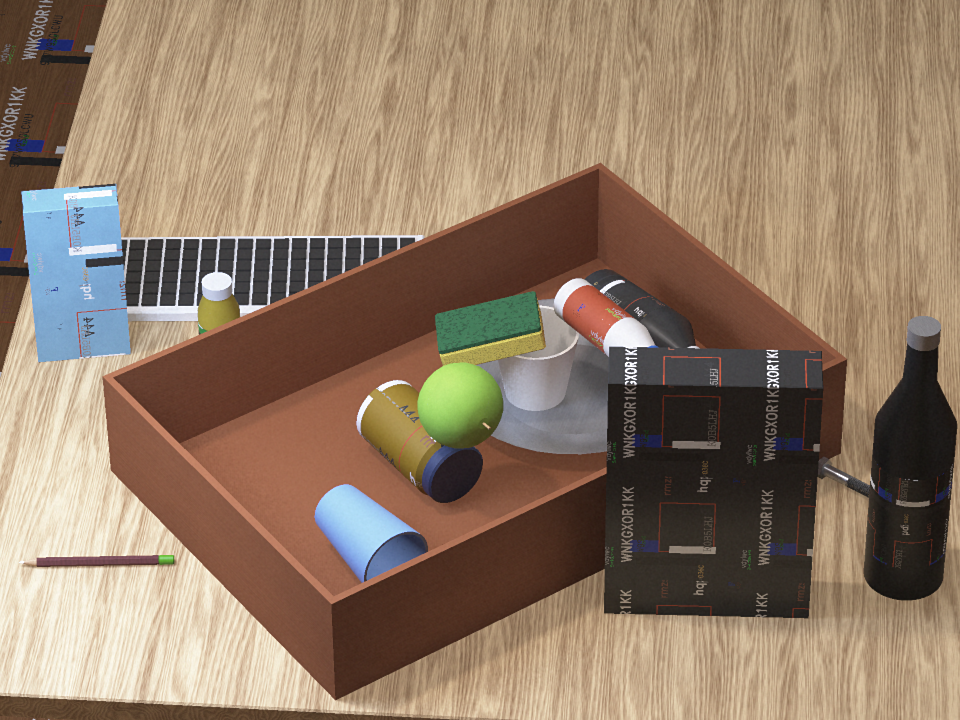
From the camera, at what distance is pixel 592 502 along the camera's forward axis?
356.7 cm

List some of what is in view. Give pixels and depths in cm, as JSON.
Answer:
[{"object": "bolt", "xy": [841, 477], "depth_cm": 371.3}, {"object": "cup", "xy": [366, 532], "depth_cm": 357.0}]

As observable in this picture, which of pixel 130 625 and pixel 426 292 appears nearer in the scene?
pixel 130 625

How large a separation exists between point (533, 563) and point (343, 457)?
285 millimetres

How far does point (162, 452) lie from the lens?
3619mm

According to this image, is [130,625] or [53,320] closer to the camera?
[130,625]

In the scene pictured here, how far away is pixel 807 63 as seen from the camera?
429.1 centimetres

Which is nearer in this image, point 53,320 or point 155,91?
point 53,320

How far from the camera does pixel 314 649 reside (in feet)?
11.45

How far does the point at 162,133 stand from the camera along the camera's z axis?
13.759 ft

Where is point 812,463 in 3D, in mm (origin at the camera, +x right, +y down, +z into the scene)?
(302, 94, 3455)

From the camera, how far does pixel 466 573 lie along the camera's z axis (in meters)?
3.51

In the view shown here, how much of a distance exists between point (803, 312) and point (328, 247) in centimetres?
50.4

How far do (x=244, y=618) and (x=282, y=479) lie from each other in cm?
19.9

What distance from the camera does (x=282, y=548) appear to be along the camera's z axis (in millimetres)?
3478

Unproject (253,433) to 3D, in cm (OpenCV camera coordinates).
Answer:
(-22.6, 7.3, 378.7)

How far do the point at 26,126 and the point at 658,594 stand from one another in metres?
2.03

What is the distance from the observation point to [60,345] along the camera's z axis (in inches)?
152.42
